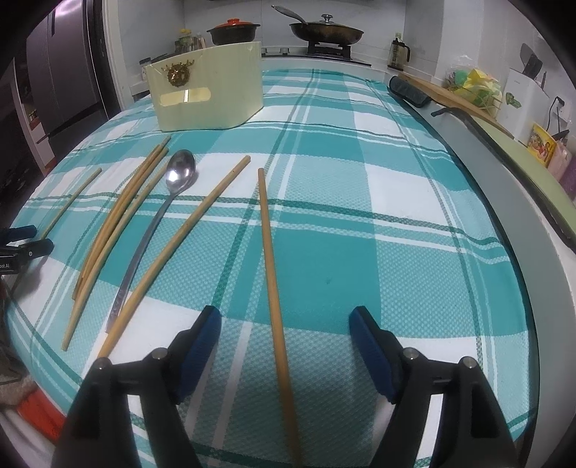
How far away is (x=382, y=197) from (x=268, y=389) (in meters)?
0.171

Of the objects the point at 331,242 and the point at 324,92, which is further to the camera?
the point at 324,92

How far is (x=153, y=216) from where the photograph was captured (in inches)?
6.59

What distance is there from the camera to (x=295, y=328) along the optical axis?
0.114 meters

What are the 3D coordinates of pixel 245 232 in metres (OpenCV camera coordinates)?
(-0.027, -0.012, 0.155)

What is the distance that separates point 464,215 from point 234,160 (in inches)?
9.73

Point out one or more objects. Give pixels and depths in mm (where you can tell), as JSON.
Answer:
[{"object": "metal spoon", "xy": [173, 190], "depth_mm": 183}, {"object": "cream utensil holder", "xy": [212, 97], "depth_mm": 229}, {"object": "worktop", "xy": [518, 223]}]

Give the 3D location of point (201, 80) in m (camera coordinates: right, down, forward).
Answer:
(-0.106, -0.217, 0.207)

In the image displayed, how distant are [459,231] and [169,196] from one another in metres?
0.268

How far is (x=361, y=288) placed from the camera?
12.7 cm

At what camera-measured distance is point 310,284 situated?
130mm

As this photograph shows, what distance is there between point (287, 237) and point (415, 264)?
0.093m

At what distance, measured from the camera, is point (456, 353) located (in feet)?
0.310

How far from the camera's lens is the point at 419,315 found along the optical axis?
0.371 feet

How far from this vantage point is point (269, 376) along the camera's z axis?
0.321ft

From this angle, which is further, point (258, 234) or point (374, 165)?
point (374, 165)

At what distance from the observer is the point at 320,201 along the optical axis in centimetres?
17.3

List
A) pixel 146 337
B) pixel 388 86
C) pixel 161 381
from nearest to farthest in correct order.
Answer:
pixel 161 381 → pixel 146 337 → pixel 388 86
